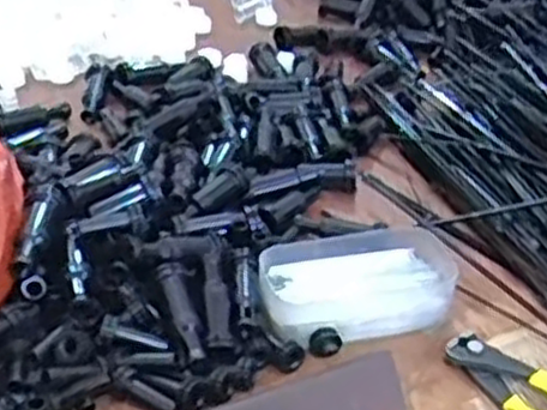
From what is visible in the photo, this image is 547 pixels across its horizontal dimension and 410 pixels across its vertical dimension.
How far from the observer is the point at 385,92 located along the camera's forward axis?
0.807 metres

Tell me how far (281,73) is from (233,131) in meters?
0.146

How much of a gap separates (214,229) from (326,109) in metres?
0.251

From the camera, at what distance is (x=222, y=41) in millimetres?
962

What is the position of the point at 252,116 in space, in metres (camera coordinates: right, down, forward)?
(-0.016, -0.072, 0.742)

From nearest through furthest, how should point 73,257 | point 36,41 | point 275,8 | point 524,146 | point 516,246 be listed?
point 73,257 → point 516,246 → point 524,146 → point 36,41 → point 275,8

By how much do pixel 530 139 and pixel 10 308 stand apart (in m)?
0.430

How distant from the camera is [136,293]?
538 millimetres

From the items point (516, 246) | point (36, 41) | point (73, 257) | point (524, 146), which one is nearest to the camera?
point (73, 257)

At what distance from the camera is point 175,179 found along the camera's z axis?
0.616 meters

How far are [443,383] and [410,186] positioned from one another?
0.708ft

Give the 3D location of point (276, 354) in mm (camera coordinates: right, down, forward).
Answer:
(2, 87, 511)

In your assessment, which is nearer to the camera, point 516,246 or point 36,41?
point 516,246

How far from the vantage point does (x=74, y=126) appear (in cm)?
75.7

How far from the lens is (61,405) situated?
468 millimetres

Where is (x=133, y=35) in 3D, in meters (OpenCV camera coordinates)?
(-0.135, -0.164, 0.899)

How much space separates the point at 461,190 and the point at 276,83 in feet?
0.688

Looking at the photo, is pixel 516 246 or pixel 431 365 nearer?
pixel 431 365

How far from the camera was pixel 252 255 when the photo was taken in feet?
1.847

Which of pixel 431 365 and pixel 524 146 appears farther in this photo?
pixel 524 146

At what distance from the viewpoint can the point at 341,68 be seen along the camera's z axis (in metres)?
0.854

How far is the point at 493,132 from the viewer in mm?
735

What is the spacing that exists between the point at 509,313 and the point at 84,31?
52.7 cm
